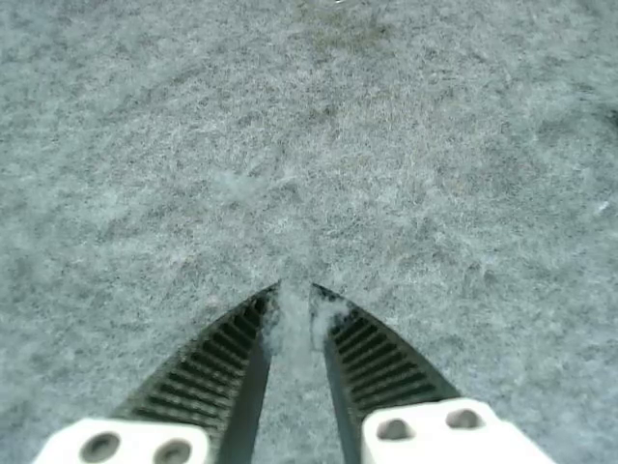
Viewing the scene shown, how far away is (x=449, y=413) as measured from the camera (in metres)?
0.077

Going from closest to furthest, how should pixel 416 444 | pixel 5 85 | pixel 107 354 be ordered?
pixel 416 444, pixel 107 354, pixel 5 85

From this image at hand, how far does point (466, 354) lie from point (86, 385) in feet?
0.440

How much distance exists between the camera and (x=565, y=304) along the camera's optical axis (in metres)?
0.169

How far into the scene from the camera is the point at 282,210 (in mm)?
174

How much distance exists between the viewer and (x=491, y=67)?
0.665 ft

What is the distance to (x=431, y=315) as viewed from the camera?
164 millimetres

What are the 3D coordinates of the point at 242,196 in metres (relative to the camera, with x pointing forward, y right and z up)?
(0.174, -0.027, 0.014)

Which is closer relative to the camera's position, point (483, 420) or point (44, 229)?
point (483, 420)

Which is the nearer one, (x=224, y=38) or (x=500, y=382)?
(x=500, y=382)

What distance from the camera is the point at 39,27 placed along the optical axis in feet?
0.633

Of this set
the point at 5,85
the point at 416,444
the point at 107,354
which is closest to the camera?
the point at 416,444

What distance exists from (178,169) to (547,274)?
152mm

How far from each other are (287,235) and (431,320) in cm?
6.3

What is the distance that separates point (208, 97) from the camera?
0.188 metres

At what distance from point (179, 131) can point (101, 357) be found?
0.300 feet

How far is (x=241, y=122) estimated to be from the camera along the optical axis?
18.5 cm

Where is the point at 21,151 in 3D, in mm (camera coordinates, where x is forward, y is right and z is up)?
(174, -114, 32)

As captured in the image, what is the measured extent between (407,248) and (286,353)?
0.203ft

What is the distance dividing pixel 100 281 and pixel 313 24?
0.477 feet

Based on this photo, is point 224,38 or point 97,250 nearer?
point 97,250

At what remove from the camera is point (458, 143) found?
0.619 feet

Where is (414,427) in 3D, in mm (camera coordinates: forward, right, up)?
(74, 18, -33)
